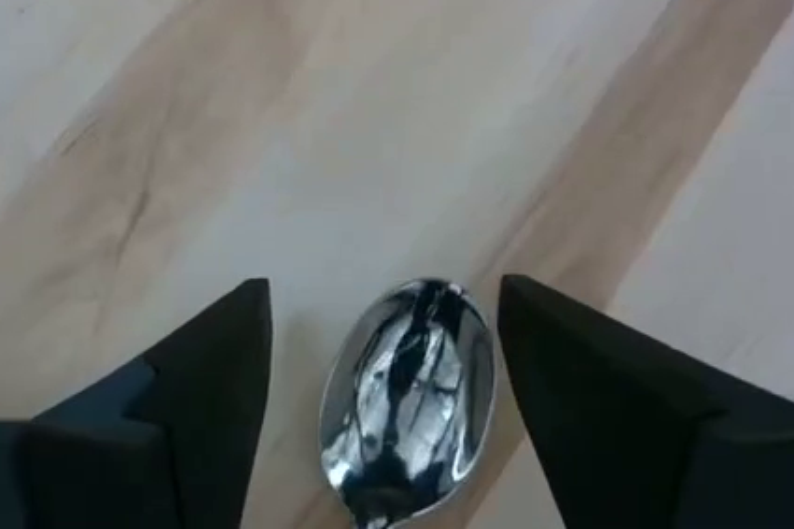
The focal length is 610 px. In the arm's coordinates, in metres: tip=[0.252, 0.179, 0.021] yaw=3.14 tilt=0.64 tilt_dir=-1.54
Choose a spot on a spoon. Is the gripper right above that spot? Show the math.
Spoon: pixel (408, 399)
Going straight down, the gripper lands at: (380, 314)
Offset right in the picture ≈ 0.005 m
Offset up in the picture ≈ -0.017 m
Picture right, in the arm's axes = (cos(yaw), sin(yaw)) = (cos(3.14), sin(3.14)) = (-1.000, 0.002)
Picture up, in the arm's axes = (-sin(yaw), cos(yaw)) = (-0.002, -1.000)
Move = offset right × picture right + offset up × picture up = 0.005 × (-1.000, 0.002) + (-0.017) × (-0.002, -1.000) = (-0.005, 0.017) m
Goal = tip + move = (0.252, 0.179) + (-0.005, 0.017) = (0.247, 0.196) m
Distance to move = √((-0.005)² + 0.017²) = 0.018 m
Lined up (within 0.02 m)? 0.018 < 0.02, so yes
